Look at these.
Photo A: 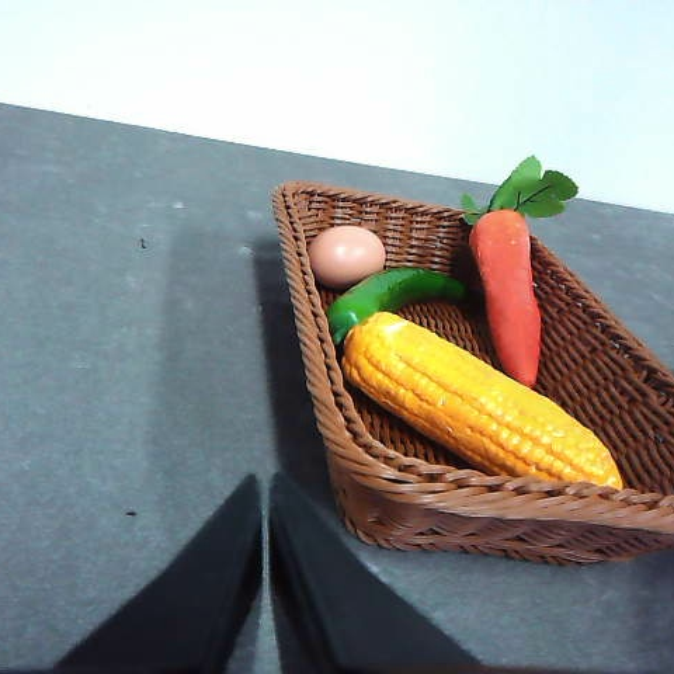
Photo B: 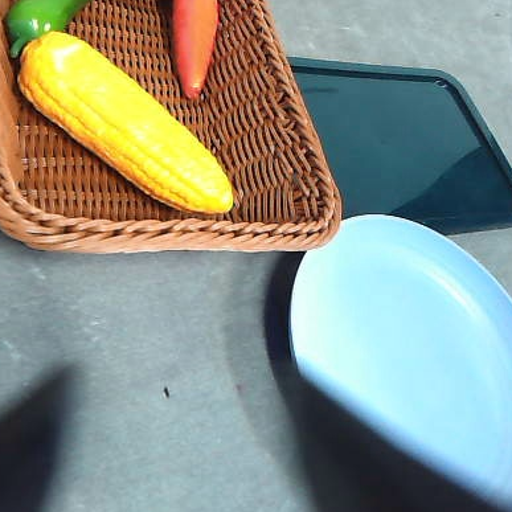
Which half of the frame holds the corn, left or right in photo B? left
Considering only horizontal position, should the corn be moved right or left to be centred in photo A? left
